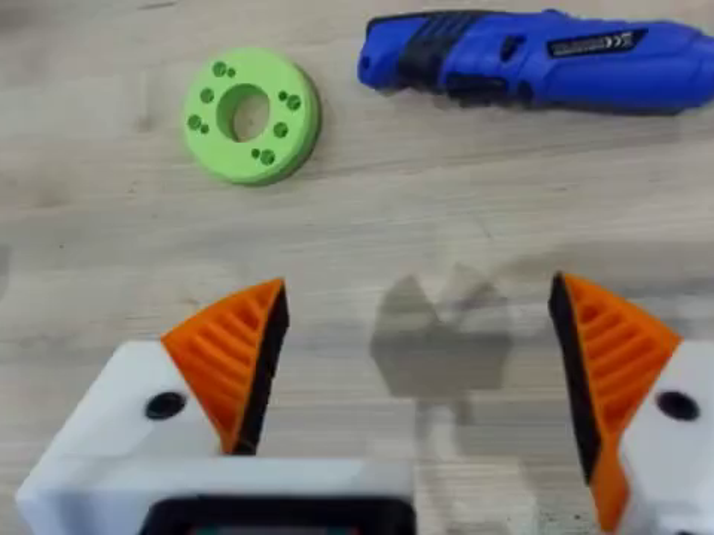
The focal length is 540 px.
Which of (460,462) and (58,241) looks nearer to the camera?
(460,462)

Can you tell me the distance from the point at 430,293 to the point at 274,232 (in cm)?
11.3

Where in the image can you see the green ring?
(252,115)

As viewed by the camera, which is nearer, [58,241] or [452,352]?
[452,352]

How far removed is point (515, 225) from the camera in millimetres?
328

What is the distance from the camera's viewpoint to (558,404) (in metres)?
0.318

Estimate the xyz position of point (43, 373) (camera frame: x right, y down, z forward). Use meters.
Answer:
(-0.224, 0.077, 0.414)

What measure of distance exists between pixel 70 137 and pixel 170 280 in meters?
0.133

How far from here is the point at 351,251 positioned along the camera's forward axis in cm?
35.5

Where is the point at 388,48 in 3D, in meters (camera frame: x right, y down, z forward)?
(0.019, -0.126, 0.311)

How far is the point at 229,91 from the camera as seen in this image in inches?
14.41

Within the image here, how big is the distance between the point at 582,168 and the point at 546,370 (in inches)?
4.90

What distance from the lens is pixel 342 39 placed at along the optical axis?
0.362 meters

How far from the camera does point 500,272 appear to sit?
329 millimetres

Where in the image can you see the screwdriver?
(548, 63)

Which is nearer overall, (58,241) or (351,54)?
(351,54)

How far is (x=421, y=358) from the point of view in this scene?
341 millimetres

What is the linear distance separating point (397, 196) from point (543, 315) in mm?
118

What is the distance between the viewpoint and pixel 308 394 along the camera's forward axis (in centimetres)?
36.0
